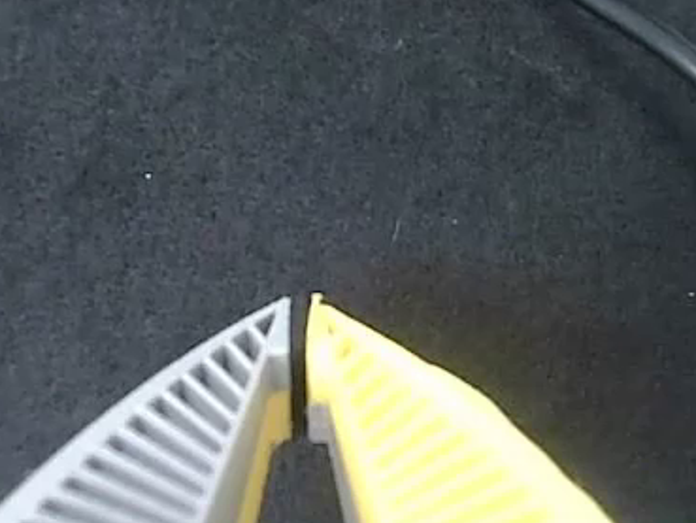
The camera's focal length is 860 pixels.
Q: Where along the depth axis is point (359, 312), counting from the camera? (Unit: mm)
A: 150 millimeters.
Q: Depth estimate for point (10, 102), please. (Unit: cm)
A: 15.5 centimeters.
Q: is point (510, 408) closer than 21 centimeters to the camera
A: Yes.
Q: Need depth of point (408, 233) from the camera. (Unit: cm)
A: 15.3 centimeters.
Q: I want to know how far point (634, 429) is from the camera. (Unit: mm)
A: 148 millimeters.
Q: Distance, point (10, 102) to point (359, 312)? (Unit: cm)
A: 7.4 centimeters.
